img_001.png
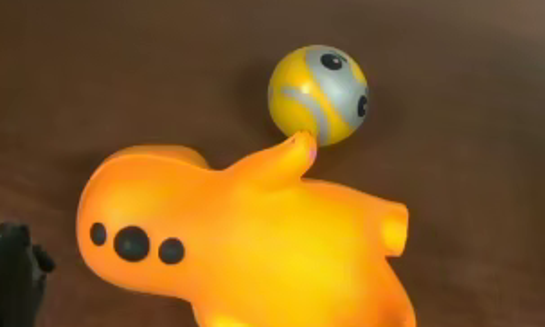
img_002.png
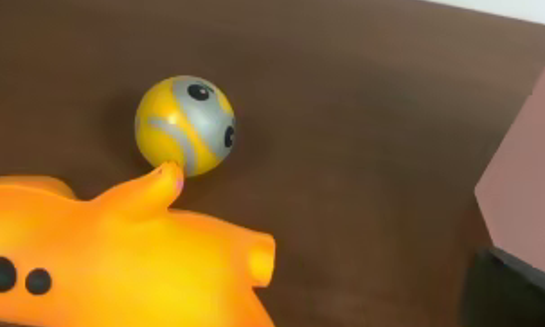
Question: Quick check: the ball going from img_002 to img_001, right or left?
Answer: right

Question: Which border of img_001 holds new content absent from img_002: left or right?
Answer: left

